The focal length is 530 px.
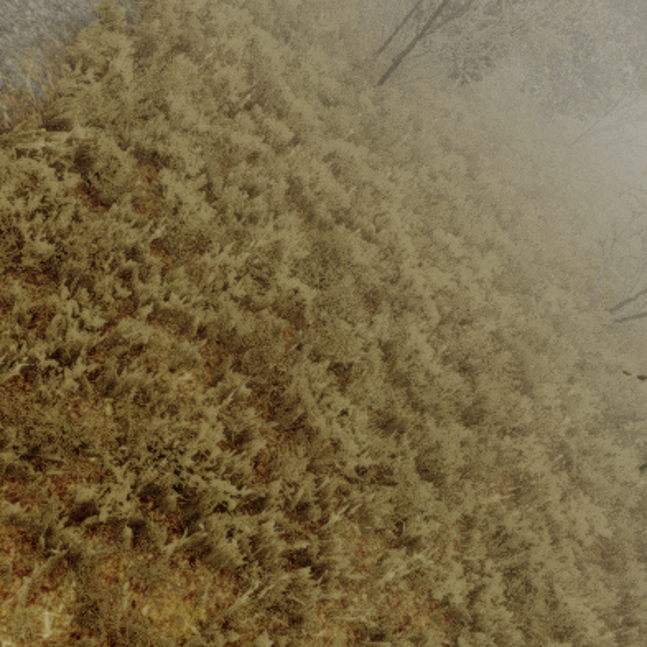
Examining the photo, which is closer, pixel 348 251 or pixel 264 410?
pixel 264 410

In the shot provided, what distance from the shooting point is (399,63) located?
438 inches

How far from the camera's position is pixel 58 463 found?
361 cm

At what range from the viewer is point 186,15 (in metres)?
7.71

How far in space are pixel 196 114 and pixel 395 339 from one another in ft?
11.9

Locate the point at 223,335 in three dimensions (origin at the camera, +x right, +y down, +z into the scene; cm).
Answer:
(-95, 9, 496)

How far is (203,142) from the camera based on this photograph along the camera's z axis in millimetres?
6444

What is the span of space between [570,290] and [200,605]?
10.9 metres

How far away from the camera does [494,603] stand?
5463 mm

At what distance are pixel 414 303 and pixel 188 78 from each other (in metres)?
4.15

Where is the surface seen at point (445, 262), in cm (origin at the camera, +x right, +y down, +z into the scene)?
(202, -104, 872)

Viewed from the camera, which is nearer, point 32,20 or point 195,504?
point 195,504

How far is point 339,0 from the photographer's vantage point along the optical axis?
12560 millimetres

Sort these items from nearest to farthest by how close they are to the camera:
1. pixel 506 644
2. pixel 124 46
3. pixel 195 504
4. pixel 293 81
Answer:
pixel 195 504
pixel 506 644
pixel 124 46
pixel 293 81

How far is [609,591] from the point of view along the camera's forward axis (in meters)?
6.50

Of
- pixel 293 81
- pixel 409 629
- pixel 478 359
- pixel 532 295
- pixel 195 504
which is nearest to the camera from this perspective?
pixel 195 504

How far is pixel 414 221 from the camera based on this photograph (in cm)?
860

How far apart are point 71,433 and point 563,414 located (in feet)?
23.3

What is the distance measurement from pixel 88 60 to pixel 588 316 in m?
9.50

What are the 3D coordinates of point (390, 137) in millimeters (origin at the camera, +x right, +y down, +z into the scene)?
(1225, -3406, 9398)

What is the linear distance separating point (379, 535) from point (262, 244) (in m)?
3.03

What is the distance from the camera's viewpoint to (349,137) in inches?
384

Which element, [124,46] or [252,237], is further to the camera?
[124,46]
